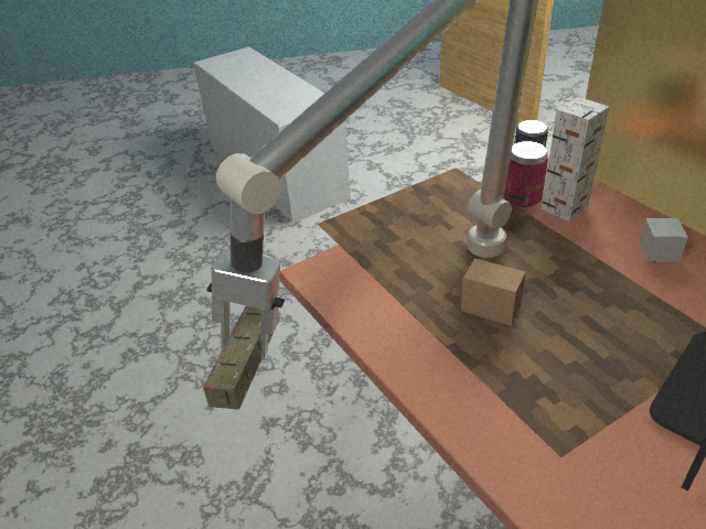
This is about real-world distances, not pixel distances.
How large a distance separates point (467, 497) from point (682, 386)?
727 millimetres

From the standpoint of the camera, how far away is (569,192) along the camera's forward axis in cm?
123.7

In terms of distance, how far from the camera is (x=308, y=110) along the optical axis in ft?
2.537

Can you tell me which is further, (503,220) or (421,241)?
(421,241)

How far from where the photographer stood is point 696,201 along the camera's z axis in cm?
135.7

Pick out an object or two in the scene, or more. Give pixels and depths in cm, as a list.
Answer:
- box [236, 363]: 87.6 cm
- cube [663, 239]: 113.1 cm

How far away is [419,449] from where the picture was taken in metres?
1.624

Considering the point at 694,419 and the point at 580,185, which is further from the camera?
the point at 580,185

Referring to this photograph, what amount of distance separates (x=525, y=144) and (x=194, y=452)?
1.129 meters

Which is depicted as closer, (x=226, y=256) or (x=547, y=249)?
(x=226, y=256)

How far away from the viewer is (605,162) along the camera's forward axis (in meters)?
1.523

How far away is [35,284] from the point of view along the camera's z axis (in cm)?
224.0

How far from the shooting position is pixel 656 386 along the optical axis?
0.945 metres

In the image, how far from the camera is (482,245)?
118.1 centimetres

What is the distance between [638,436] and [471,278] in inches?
13.34

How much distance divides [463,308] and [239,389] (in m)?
0.425

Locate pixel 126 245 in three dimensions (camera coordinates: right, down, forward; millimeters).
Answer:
(-860, -73, 2391)

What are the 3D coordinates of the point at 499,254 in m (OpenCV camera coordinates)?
(0.278, -0.020, 1.198)
